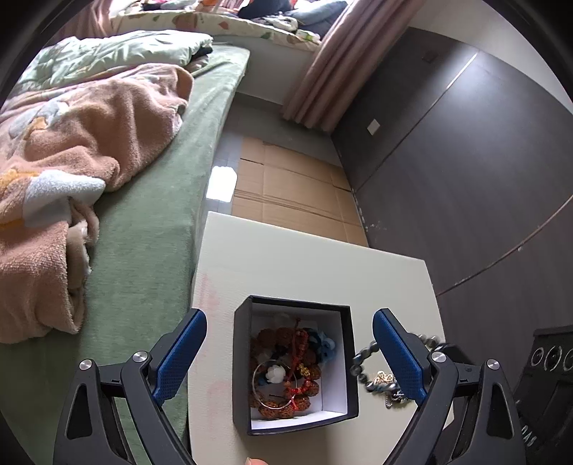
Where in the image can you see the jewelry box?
[353, 361]

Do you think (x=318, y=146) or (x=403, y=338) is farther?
(x=318, y=146)

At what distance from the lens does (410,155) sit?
857 millimetres

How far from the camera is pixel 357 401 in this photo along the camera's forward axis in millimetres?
158

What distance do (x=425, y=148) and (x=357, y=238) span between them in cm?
56.0

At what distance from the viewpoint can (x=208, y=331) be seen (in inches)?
7.61

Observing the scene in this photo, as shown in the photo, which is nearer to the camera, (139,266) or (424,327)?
(139,266)

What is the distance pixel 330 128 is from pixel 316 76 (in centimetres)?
46.6

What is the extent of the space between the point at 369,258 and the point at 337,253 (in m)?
0.066

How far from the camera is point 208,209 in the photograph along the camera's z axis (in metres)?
0.796

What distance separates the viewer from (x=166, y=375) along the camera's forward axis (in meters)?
0.063

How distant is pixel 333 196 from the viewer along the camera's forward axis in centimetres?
115.2

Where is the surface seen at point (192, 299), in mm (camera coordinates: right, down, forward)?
(-97, 52, 205)

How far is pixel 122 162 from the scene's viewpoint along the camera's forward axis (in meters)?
0.208

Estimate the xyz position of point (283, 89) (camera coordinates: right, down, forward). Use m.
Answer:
(-0.033, -1.120, 1.263)

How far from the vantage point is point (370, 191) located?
1.107 m

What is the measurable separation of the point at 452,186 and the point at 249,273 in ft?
2.714

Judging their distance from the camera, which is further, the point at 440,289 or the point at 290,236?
the point at 440,289
